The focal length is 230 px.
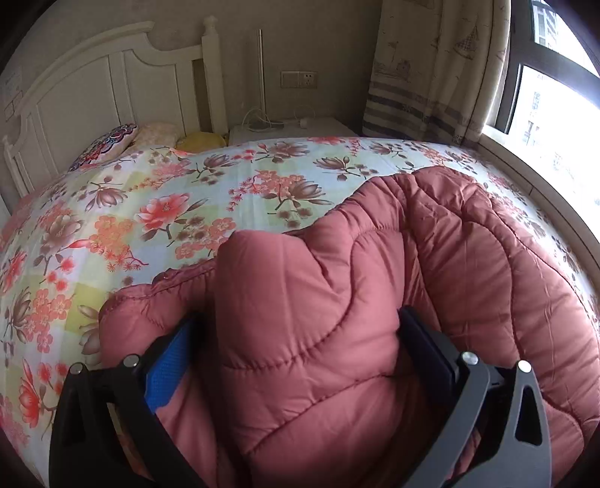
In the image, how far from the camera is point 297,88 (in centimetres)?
86.6

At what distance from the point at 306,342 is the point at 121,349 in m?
0.088

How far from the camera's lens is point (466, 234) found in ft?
0.364

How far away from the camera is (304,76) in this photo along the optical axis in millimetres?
830

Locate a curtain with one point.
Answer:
(431, 68)

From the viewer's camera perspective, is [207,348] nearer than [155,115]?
Yes

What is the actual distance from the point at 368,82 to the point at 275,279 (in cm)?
119.8

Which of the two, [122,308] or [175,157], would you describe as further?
[175,157]

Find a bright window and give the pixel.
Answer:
(555, 124)

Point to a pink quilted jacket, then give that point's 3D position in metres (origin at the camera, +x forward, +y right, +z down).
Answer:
(431,244), at (0.115, 0.075, -0.002)

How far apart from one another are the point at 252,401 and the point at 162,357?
37 mm

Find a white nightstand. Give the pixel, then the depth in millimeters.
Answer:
(293, 128), 858 millimeters

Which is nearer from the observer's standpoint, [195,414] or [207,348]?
[195,414]

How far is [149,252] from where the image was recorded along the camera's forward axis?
0.212 m

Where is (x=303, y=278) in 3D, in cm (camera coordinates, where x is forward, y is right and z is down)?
(8.5, 0.2, 1.1)

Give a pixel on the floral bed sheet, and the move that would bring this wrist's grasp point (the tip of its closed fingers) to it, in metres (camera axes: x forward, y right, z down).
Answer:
[180, 210], offset (0.129, -0.147, -0.081)

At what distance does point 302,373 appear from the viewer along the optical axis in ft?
0.240

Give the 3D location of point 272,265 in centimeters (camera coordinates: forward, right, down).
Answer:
(8.5, -1.0, 0.7)

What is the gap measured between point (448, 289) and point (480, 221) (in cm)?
5.6

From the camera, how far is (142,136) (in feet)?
2.177

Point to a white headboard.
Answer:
(94, 83)

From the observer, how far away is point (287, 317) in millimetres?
78

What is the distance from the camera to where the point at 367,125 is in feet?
2.680
